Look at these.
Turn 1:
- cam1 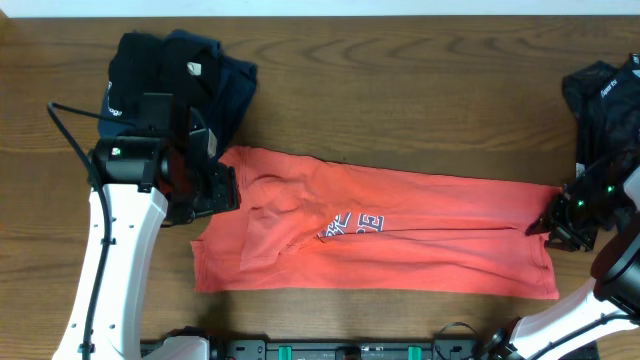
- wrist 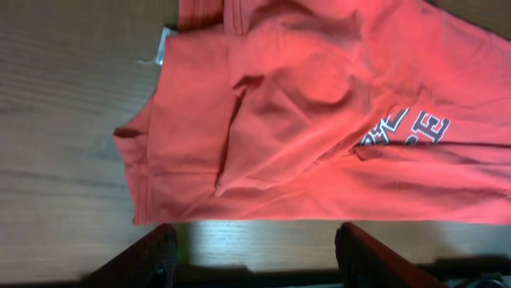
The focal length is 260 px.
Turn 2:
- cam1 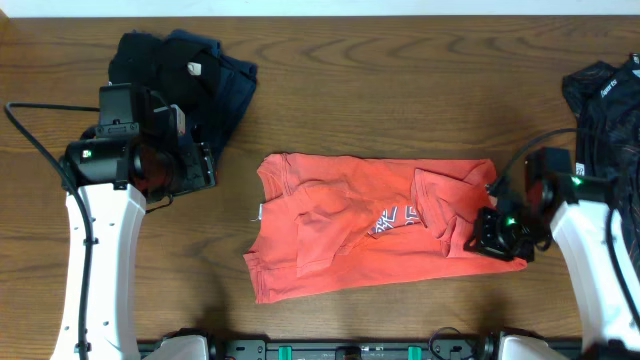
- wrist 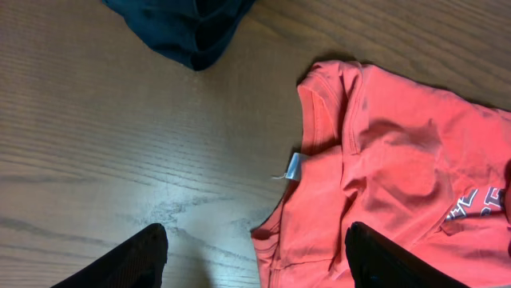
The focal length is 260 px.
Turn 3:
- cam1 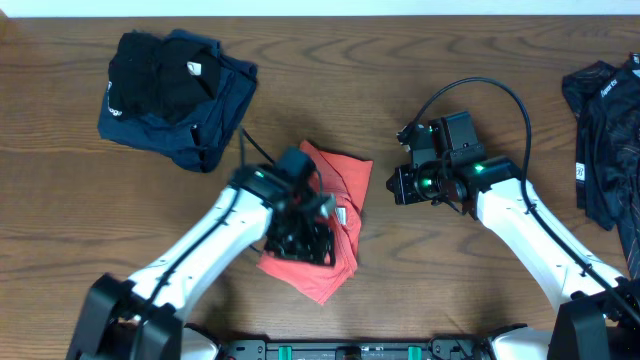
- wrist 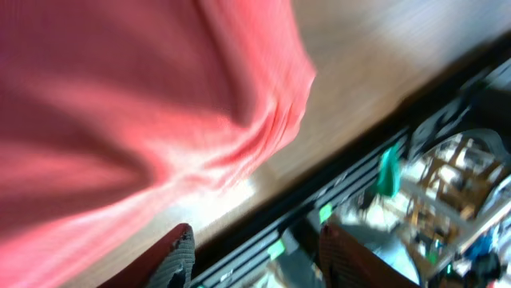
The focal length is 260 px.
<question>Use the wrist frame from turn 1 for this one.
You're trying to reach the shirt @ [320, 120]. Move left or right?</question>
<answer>right</answer>
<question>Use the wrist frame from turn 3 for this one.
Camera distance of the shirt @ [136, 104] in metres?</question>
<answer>0.136m</answer>
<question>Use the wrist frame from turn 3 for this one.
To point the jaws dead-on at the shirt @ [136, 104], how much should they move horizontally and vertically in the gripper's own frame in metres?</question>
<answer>0.063m left / 0.031m up</answer>
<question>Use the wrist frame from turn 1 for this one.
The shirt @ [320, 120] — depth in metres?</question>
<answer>0.278m</answer>
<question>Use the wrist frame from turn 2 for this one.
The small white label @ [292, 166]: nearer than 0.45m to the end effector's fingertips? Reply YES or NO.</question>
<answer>YES</answer>
